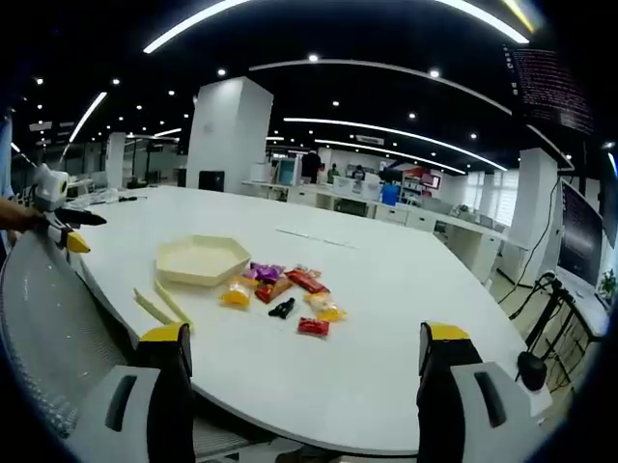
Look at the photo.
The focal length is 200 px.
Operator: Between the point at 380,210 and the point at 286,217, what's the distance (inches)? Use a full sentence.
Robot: In the real scene, the point at 380,210 and the point at 286,217 are separated by 69.0 inches, point to point.
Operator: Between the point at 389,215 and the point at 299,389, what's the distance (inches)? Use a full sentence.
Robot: In the real scene, the point at 389,215 and the point at 299,389 are separated by 95.1 inches, point to point.
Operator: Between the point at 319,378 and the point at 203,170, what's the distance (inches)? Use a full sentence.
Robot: In the real scene, the point at 319,378 and the point at 203,170 are separated by 125.3 inches, point to point.
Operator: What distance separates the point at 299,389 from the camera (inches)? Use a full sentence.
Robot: The range from the camera to the point at 299,389 is 6.9 inches.
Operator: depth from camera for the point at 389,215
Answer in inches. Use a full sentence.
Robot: The distance between the lens and the point at 389,215 is 91.4 inches.
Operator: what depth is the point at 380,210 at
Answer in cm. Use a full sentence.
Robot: The depth of the point at 380,210 is 235.0 centimeters.
